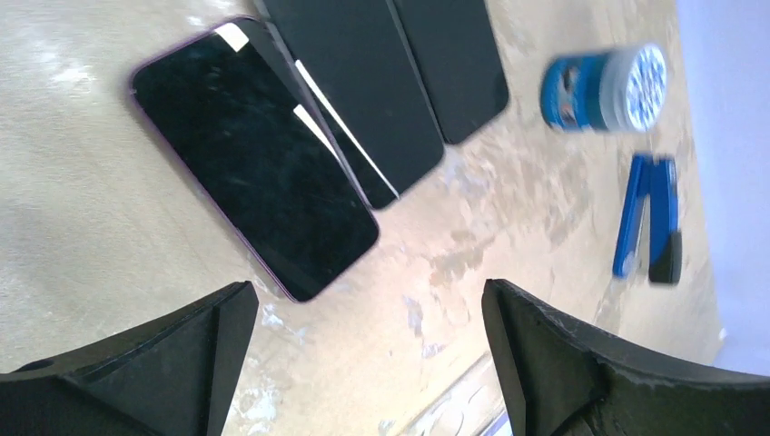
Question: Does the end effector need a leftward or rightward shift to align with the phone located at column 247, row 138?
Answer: left

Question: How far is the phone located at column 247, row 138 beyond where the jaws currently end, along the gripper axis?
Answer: 8.0 centimetres

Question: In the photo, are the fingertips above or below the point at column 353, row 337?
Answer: above

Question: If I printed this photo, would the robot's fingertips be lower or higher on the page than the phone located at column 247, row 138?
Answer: lower

